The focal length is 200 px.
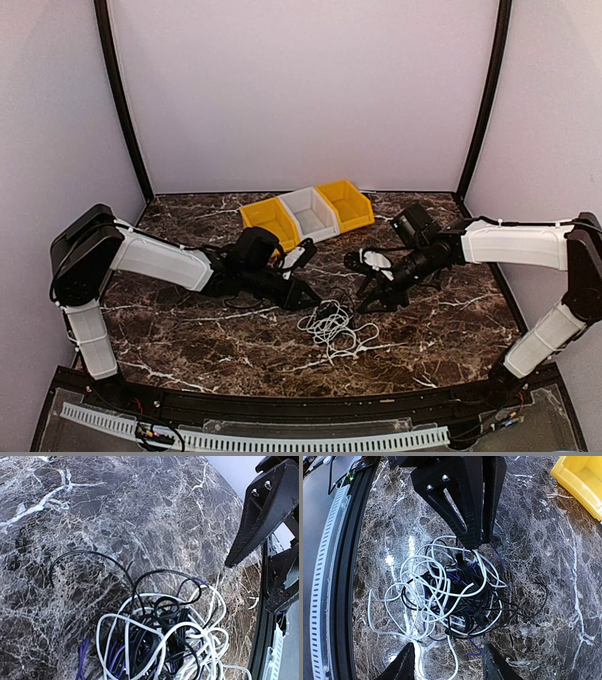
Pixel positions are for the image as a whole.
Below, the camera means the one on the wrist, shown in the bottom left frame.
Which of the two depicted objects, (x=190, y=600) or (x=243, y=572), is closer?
(x=190, y=600)

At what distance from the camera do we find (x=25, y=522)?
14.7 cm

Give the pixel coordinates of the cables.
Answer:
(163, 650)

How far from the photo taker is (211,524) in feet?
1.059

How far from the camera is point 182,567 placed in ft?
0.786

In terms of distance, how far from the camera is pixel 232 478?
1.725ft

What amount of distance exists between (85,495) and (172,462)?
8.25 inches

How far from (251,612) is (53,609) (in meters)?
0.297

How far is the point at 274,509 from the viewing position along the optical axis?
0.329 ft

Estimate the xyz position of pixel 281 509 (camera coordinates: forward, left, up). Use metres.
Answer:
(0.099, -0.077, 0.035)

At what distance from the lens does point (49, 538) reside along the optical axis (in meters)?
0.156

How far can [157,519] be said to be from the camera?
0.804 feet

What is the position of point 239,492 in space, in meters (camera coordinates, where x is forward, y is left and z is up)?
(0.542, -0.270, 0.226)

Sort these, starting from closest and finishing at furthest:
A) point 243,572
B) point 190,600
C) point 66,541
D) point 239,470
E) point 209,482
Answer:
point 66,541
point 190,600
point 243,572
point 209,482
point 239,470

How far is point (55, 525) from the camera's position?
163 millimetres

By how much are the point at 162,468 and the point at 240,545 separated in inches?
9.34

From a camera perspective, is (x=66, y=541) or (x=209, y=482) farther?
(x=209, y=482)

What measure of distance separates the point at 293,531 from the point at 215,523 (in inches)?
7.44
